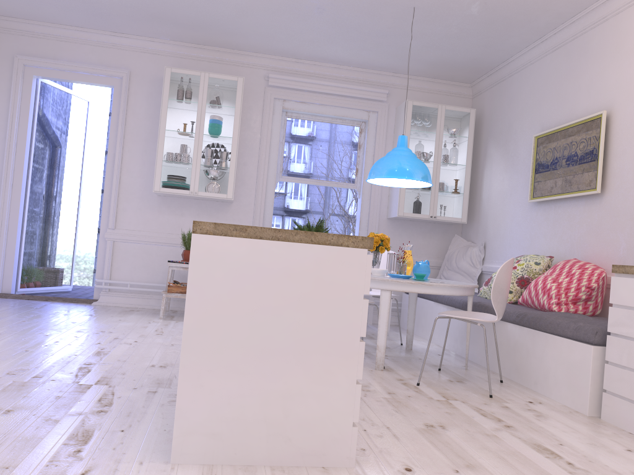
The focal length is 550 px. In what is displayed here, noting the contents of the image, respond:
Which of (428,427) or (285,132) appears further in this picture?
(285,132)

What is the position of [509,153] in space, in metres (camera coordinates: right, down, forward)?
(1.98, -0.87, 5.64)

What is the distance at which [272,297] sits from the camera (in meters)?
1.95

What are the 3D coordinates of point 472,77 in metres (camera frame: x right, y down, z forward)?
(1.79, -1.85, 6.34)

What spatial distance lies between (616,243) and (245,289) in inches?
125

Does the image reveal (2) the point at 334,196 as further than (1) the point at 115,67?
Yes

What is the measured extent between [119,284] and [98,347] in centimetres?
237

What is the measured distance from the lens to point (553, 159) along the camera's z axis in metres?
4.74

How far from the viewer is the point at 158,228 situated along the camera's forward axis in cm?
602

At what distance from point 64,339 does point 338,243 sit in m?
2.74

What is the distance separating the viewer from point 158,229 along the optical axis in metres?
6.02

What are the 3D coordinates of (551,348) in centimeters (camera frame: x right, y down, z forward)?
(145, 69, 339)

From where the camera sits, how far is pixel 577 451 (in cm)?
240

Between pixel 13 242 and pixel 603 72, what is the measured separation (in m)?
5.83

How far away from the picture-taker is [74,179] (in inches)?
265

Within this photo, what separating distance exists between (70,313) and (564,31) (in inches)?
202

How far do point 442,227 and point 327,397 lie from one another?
191 inches

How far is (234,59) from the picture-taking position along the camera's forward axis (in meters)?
6.17

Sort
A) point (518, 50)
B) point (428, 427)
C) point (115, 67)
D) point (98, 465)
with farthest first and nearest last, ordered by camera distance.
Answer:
point (115, 67) > point (518, 50) > point (428, 427) > point (98, 465)

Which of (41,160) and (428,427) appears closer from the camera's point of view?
(428,427)

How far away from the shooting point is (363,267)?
2.01 metres

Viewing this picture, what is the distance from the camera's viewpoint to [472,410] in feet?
9.57

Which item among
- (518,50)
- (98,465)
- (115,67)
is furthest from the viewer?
(115,67)
